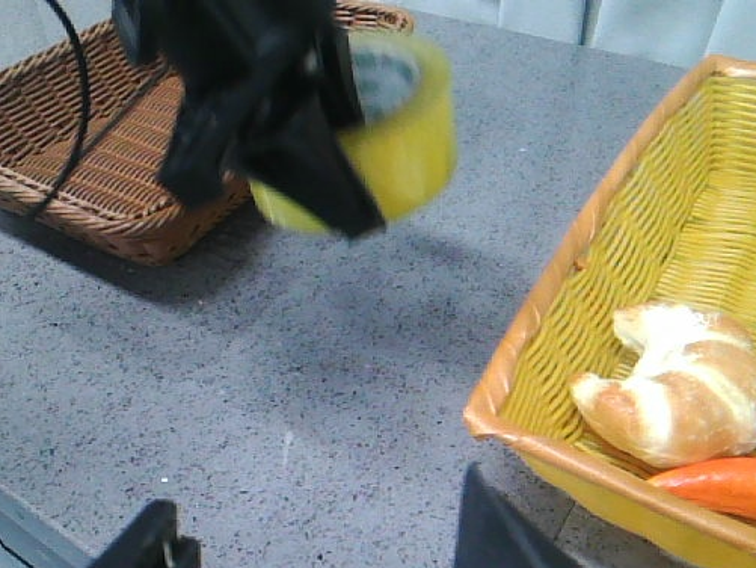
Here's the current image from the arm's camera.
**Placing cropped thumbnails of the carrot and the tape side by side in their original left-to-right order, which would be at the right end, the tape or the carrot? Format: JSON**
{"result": "the carrot"}

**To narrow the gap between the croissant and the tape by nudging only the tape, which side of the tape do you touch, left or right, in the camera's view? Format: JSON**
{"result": "left"}

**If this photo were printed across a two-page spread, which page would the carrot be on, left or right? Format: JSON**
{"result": "right"}

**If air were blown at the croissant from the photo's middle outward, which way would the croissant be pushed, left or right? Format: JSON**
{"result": "right"}

